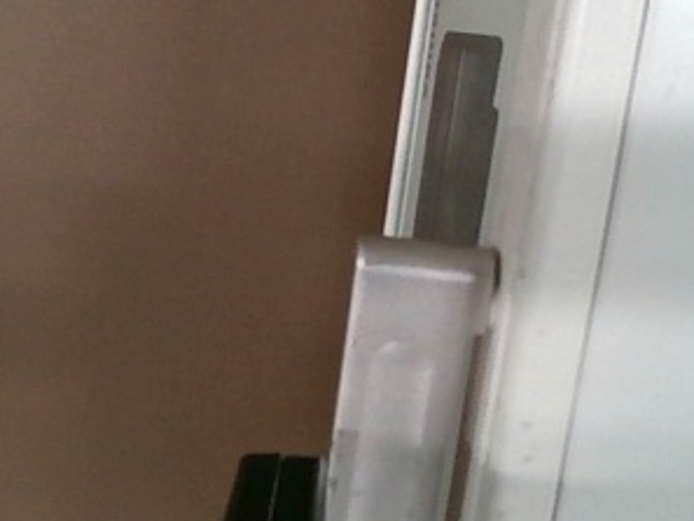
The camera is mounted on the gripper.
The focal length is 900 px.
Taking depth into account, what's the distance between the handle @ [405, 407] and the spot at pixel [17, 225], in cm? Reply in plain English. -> The distance is about 22.6cm.
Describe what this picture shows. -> A close-up of a silvery, handle-like piece on a pale panel with a dark slot above it, next to a plain brown surface, with a black object at the bottom edge.
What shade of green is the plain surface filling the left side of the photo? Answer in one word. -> Brown
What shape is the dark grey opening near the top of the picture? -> It is a long, narrow, roughly rectangular slot.
